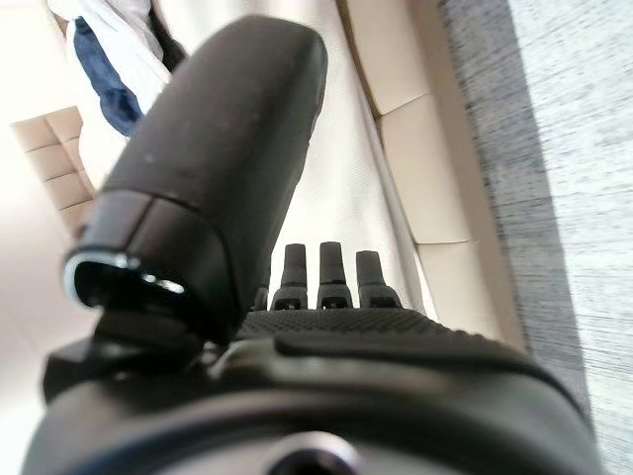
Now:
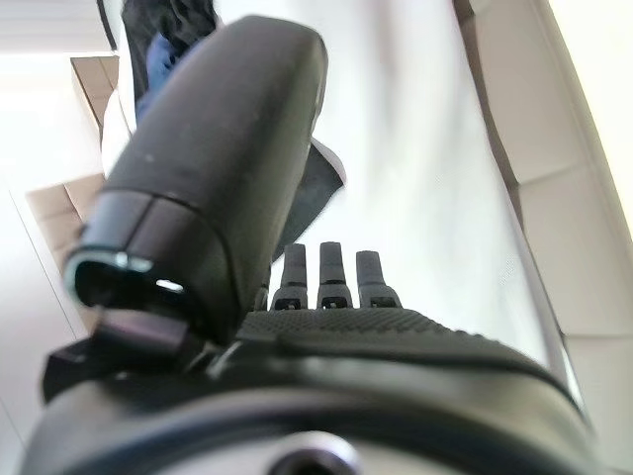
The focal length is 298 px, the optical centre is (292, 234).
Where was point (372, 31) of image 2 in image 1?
out of view
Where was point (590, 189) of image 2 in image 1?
[433, 120]
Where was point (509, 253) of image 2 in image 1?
[368, 176]
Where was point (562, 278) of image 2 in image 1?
[413, 197]
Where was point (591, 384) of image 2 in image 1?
[437, 282]
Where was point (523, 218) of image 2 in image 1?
[384, 146]
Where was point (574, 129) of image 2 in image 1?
[422, 65]
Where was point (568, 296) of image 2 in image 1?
[418, 211]
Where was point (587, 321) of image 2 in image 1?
[431, 231]
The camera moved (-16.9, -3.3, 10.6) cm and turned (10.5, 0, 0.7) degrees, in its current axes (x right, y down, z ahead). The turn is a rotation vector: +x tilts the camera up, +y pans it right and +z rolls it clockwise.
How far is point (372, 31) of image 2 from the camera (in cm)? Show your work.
In image 1: out of view, so can't triangulate
Estimated depth ≈ 37.6 cm
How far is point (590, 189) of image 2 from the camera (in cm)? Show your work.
In image 1: (433, 120)
Lens distortion: small
Corrected for the turn = (433, 120) rotated by (-10.5, 0, -0.7) degrees = (425, 178)
Shift in x = 425 - 590 = -165 px
Pixels from centre = 425 - 292 = 133 px
Depth = (focal length × move right - pixels from centre × move ahead) / shift = (298 × (-16.9) - 133 × 10.6) / (-165) = (-5036.2 - 1409.8) / (-165) = -6446 / (-165) = 39.1 cm
